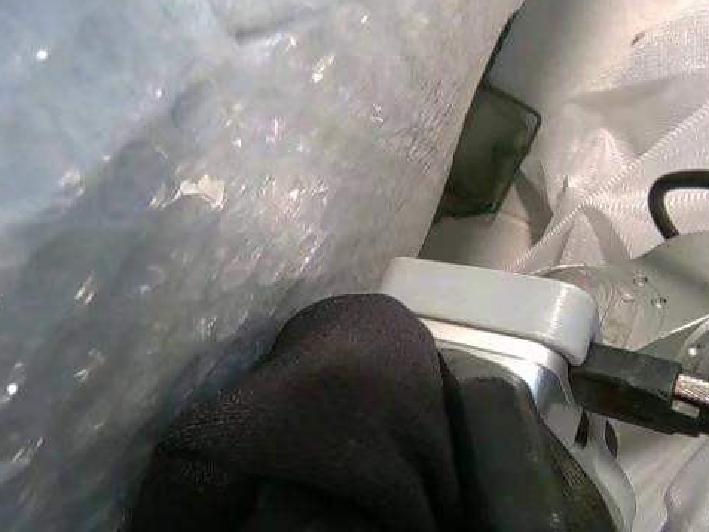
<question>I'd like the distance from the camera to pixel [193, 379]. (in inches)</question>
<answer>Roughly 3.3 inches.</answer>
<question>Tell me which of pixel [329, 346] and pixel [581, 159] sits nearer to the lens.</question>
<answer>Pixel [329, 346], I think.</answer>
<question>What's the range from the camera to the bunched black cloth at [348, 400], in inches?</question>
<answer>It's 2.6 inches away.</answer>
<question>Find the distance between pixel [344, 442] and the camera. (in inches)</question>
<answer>Maybe 2.4 inches.</answer>
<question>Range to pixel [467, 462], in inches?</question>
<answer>About 2.6 inches from the camera.</answer>
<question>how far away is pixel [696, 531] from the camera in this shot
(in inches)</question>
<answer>About 11.2 inches from the camera.</answer>
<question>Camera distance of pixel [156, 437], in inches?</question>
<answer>Close to 3.2 inches.</answer>
